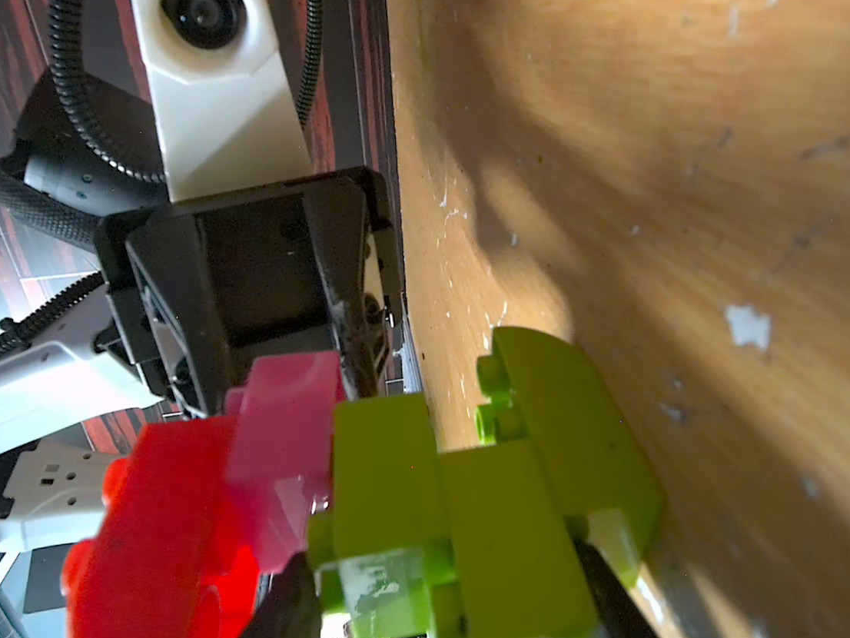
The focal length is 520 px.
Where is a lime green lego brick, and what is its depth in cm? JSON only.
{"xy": [522, 583], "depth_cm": 7.5}
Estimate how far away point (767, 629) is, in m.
0.066
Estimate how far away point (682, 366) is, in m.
0.078
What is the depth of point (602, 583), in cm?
8.2
